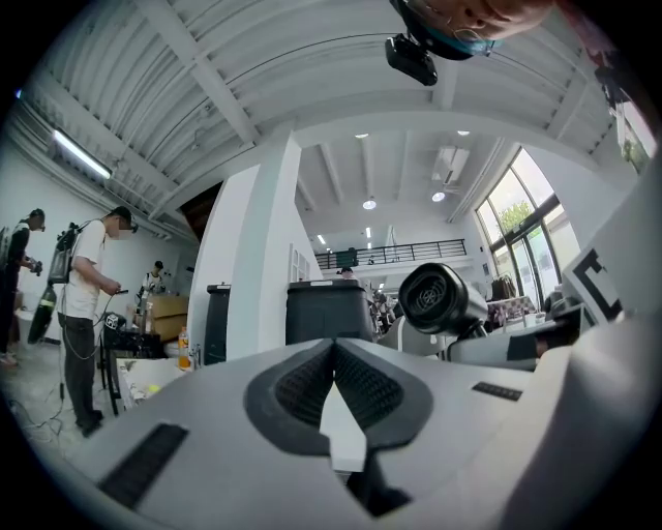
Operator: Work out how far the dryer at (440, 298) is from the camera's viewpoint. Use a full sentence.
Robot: Along the camera's viewing axis, the dryer at (440, 298) is 4.7 in out.
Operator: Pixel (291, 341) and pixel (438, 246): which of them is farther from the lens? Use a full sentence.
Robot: Of pixel (291, 341) and pixel (438, 246), the one farther from the camera is pixel (438, 246).
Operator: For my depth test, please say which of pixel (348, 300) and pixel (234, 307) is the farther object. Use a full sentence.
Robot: Of pixel (348, 300) and pixel (234, 307), the more distant from the viewpoint is pixel (348, 300).
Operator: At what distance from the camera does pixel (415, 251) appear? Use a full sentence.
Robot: The depth of pixel (415, 251) is 242.6 in.
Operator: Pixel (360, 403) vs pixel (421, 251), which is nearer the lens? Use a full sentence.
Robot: Out of pixel (360, 403) and pixel (421, 251), closest to the camera is pixel (360, 403).
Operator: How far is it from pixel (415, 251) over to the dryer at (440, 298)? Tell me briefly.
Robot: Straight-line distance, pixel (415, 251) to the dryer at (440, 298): 274.4 in.
